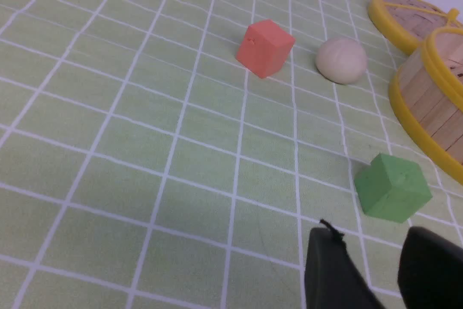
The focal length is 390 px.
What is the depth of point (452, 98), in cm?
35.9
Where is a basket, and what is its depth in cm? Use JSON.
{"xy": [441, 83], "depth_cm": 36.9}
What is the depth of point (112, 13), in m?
0.361
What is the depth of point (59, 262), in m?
0.202
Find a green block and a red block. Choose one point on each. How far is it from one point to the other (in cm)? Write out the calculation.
Green block: pixel (392, 188), depth: about 28.5 cm
Red block: pixel (268, 42), depth: about 35.2 cm
Gap in the image plane: about 15.2 cm
Depth gap = 35.2 - 28.5 = 6.7 cm
Total distance = sqrt(gap in the image plane^2 + depth gap^2) = sqrt(15.2^2 + 6.7^2) = 16.6 cm
